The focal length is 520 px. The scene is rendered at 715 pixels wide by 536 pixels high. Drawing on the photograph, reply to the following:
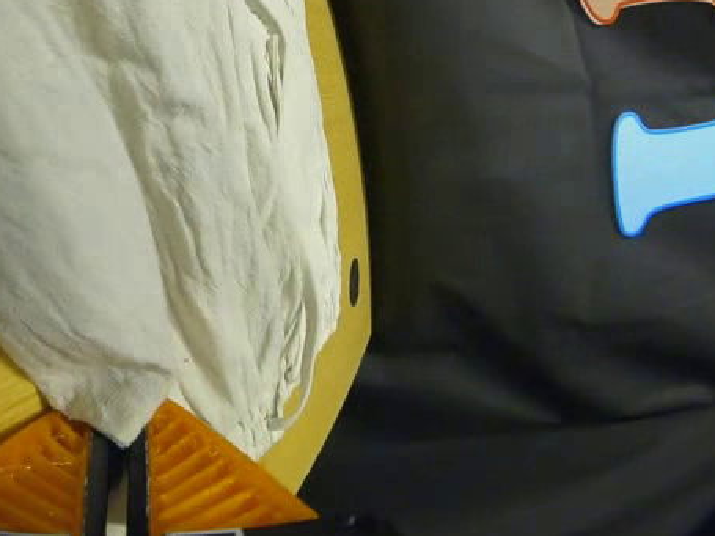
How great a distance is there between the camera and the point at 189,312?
14.7 centimetres

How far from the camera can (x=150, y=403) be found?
0.113m

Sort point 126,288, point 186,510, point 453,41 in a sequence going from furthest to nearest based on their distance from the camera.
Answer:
point 453,41 → point 126,288 → point 186,510

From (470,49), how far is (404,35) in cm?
9.2

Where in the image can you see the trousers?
[29, 60]

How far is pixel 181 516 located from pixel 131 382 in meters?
0.045

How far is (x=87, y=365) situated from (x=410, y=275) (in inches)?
25.80

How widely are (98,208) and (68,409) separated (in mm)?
56

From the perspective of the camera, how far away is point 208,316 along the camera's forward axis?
152mm

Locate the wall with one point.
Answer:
(519,263)

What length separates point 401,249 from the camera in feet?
2.393

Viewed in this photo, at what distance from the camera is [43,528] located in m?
0.063

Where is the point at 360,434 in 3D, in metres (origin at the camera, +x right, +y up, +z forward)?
(0.034, -0.338, 0.892)

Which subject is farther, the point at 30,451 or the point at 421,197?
the point at 421,197

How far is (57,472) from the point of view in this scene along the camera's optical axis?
3.21 inches

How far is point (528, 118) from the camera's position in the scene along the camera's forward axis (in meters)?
0.615

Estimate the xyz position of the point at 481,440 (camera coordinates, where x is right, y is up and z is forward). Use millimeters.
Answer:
(265, -355, 879)

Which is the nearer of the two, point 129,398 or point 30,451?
point 30,451

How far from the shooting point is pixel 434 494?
807 mm
